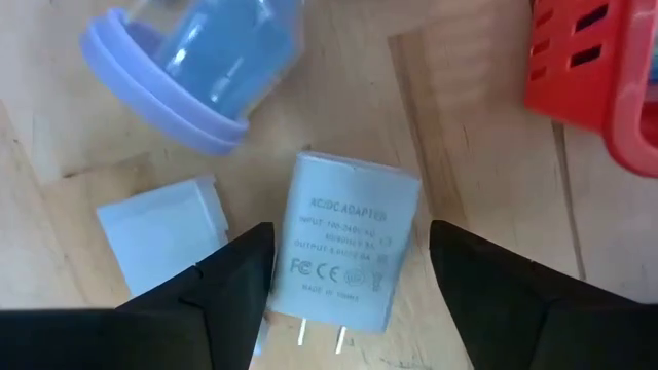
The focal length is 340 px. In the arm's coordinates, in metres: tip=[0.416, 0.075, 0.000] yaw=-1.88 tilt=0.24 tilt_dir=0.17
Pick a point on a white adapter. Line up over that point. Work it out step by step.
White adapter: at (348, 244)
Where the gripper would land: (359, 239)
Error right in the image ≈ -0.003 m
Error up in the image ≈ 0.003 m
Image right, in the arm's axes = (cos(yaw), sin(yaw)) = (cos(-1.88), sin(-1.88)) = (-0.304, -0.953)
Image up, in the arm's axes = (-sin(yaw), cos(yaw)) = (0.953, -0.304)
Move = error right * image right + error up * image up = -0.003 * (-0.304, -0.953) + 0.003 * (0.953, -0.304) = (0.004, 0.002) m
Target = tip + move = (0.416, 0.075) + (0.004, 0.002) = (0.420, 0.077) m
Distance to move = sqrt(0.004^2 + 0.002^2) = 0.004 m
Lined up before the move (within 0.02 m)? 0.004 < 0.02, so yes
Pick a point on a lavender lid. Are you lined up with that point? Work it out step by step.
Lavender lid: at (163, 98)
Where the gripper would land: (359, 239)
Error right in the image ≈ -0.043 m
Error up in the image ≈ 0.042 m
Image right, in the arm's axes = (cos(yaw), sin(yaw)) = (cos(-1.88), sin(-1.88)) = (-0.304, -0.953)
Image up, in the arm's axes = (-sin(yaw), cos(yaw)) = (0.953, -0.304)
Move = error right * image right + error up * image up = -0.043 * (-0.304, -0.953) + 0.042 * (0.953, -0.304) = (0.053, 0.028) m
Target = tip + move = (0.416, 0.075) + (0.053, 0.028) = (0.469, 0.103) m
Distance to move = sqrt(0.053^2 + 0.028^2) = 0.060 m
Lined up (within 0.02 m)? 0.060 >= 0.02, so no
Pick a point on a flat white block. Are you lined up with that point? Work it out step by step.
Flat white block: at (169, 242)
Where the gripper would land: (359, 239)
Error right in the image ≈ -0.059 m
Error up in the image ≈ 0.000 m
Image right, in the arm's axes = (cos(yaw), sin(yaw)) = (cos(-1.88), sin(-1.88)) = (-0.304, -0.953)
Image up, in the arm's axes = (-sin(yaw), cos(yaw)) = (0.953, -0.304)
Move = error right * image right + error up * image up = -0.059 * (-0.304, -0.953) + 0.000 * (0.953, -0.304) = (0.018, 0.056) m
Target = tip + move = (0.416, 0.075) + (0.018, 0.056) = (0.434, 0.131) m
Distance to move = sqrt(0.018^2 + 0.056^2) = 0.059 m
Lined up (within 0.02 m)? 0.059 >= 0.02, so no
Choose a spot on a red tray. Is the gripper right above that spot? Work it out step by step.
Red tray: at (595, 83)
Where the gripper would land: (359, 239)
Error right in the image ≈ 0.043 m
Error up in the image ≈ 0.043 m
Image right, in the arm's axes = (cos(yaw), sin(yaw)) = (cos(-1.88), sin(-1.88)) = (-0.304, -0.953)
Image up, in the arm's axes = (-sin(yaw), cos(yaw)) = (0.953, -0.304)
Move = error right * image right + error up * image up = 0.043 * (-0.304, -0.953) + 0.043 * (0.953, -0.304) = (0.028, -0.054) m
Target = tip + move = (0.416, 0.075) + (0.028, -0.054) = (0.444, 0.021) m
Distance to move = sqrt(0.028^2 + (-0.054)^2) = 0.061 m
Lined up (within 0.02 m)? 0.061 >= 0.02, so no
